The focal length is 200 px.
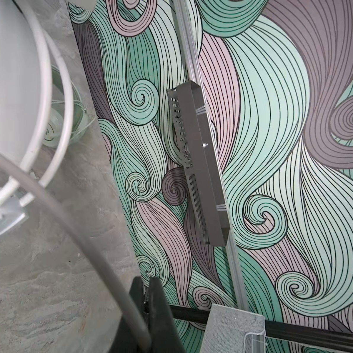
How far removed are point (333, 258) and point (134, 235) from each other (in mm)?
627

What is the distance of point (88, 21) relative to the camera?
0.675 meters

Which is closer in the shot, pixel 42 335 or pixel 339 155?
pixel 42 335

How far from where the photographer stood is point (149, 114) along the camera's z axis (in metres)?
0.687

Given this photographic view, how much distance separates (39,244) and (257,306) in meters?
0.688

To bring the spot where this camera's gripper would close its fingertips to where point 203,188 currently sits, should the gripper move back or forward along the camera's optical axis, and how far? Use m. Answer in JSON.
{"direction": "forward", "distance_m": 0.421}

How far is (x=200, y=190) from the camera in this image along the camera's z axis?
20.42 inches

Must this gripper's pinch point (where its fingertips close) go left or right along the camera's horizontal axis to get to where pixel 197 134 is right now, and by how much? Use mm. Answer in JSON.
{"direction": "right", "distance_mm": 64}

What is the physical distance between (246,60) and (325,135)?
0.873ft

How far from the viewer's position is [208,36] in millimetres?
580

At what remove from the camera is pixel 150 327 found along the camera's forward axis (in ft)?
0.230

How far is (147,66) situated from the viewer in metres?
0.653

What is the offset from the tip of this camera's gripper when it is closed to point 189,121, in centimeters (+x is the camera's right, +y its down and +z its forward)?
(4.5, -17.3, 39.4)

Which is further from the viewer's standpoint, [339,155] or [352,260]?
[352,260]

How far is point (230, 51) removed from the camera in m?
0.574

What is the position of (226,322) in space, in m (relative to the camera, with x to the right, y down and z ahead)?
(0.143, 0.414, 0.639)

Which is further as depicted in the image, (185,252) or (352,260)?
(185,252)

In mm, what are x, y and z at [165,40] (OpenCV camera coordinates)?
(-37, -400, 619)

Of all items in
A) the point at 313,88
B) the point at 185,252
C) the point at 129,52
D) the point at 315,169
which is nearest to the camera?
the point at 313,88

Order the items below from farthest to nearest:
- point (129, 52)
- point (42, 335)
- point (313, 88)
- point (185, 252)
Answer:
point (185, 252) > point (129, 52) > point (313, 88) > point (42, 335)

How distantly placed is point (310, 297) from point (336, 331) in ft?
0.341

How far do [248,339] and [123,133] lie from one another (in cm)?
71.3

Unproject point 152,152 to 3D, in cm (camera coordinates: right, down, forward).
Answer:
(-8.9, -8.0, 71.6)

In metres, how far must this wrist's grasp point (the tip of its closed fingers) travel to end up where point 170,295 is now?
0.829

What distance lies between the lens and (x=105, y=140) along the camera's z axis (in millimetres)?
756

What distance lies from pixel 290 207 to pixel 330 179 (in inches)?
4.34

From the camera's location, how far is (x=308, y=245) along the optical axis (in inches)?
24.47
